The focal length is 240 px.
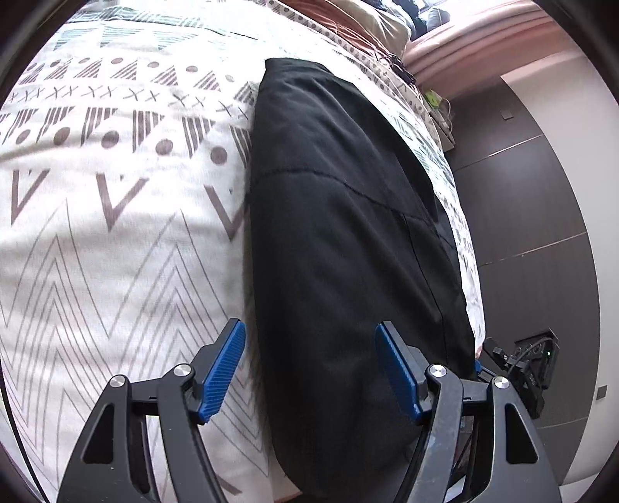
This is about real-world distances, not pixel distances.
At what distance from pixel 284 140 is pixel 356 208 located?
68 mm

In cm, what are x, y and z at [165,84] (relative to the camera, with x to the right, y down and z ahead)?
(-13.3, -16.7, 14.6)

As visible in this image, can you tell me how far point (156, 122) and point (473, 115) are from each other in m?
1.925

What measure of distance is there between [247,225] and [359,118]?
0.542ft

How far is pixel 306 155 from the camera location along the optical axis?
0.479 ft

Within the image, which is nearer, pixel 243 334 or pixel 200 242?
pixel 243 334

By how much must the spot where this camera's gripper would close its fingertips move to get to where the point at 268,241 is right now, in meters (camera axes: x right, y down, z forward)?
(-0.021, -0.046, 0.001)

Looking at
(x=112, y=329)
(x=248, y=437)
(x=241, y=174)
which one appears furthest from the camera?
(x=241, y=174)

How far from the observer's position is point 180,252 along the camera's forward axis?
13.3 cm

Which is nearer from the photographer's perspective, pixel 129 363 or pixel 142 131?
pixel 129 363

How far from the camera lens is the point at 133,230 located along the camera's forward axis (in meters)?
0.114

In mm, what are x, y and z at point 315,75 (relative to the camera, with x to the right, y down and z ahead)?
(9, -200, 198)

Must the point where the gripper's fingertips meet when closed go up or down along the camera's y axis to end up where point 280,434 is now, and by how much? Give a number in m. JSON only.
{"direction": "down", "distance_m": 0.067}

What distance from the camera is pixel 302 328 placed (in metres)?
0.116

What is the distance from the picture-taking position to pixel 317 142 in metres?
0.156

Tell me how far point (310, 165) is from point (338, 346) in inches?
4.37

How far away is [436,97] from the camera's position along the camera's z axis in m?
1.080

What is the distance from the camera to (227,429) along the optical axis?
11.8 centimetres

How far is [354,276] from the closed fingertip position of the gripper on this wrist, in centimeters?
4.0

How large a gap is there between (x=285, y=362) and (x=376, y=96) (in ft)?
1.956

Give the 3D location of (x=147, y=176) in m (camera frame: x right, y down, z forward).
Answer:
(-0.107, -0.057, 0.126)

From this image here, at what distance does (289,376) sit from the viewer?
0.372 feet

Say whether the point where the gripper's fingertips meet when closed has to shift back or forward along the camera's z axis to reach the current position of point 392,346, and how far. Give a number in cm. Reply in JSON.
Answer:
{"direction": "back", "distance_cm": 3.7}

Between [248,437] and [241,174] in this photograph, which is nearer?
[248,437]

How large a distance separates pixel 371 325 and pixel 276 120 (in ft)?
0.518

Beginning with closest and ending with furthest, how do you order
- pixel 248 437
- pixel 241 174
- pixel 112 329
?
1. pixel 112 329
2. pixel 248 437
3. pixel 241 174

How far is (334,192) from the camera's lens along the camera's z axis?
0.147m
